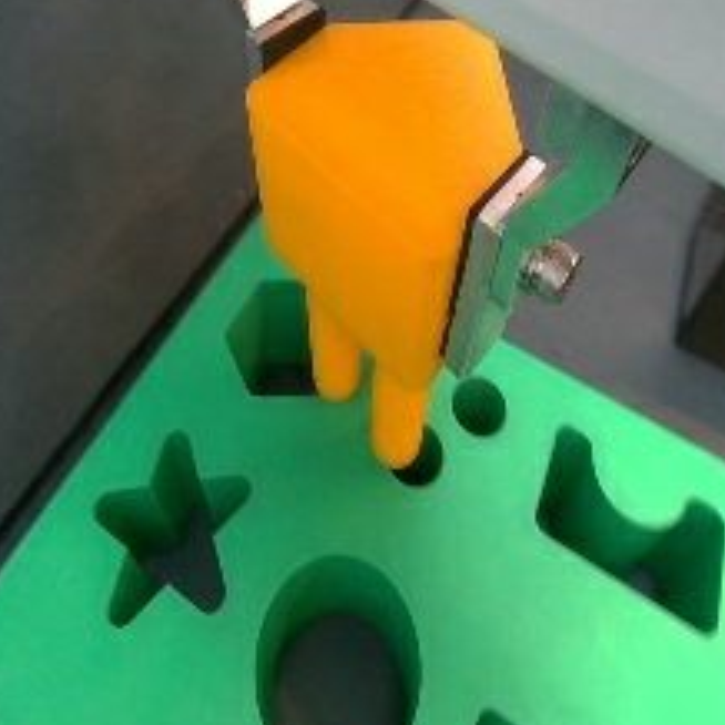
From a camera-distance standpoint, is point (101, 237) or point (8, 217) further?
point (101, 237)

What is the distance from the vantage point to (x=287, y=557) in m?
0.18

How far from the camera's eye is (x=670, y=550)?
217mm

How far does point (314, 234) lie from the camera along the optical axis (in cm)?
13.4

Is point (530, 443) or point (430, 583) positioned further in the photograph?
point (530, 443)

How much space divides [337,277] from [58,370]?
17.8cm

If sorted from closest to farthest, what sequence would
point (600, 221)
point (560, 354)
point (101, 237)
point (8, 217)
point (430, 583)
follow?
point (430, 583), point (8, 217), point (101, 237), point (560, 354), point (600, 221)

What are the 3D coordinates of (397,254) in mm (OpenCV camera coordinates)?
(7, -17, 113)

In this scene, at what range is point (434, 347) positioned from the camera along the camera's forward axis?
5.11 inches

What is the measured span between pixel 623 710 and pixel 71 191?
0.928ft

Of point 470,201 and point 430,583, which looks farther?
point 430,583

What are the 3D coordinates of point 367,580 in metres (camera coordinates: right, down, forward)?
(0.002, 0.060, 0.191)

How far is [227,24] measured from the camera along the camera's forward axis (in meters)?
0.33

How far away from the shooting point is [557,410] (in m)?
0.21

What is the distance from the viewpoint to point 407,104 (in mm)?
129

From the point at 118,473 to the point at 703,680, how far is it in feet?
0.68

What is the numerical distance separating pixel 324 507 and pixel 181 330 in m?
0.09

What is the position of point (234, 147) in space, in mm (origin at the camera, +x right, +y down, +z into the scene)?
(-82, -103, 329)

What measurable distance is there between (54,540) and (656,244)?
0.35 m

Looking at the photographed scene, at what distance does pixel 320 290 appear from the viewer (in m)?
0.15

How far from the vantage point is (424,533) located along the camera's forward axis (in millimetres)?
188

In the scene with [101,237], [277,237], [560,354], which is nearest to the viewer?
[277,237]

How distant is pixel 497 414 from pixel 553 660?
0.08 m
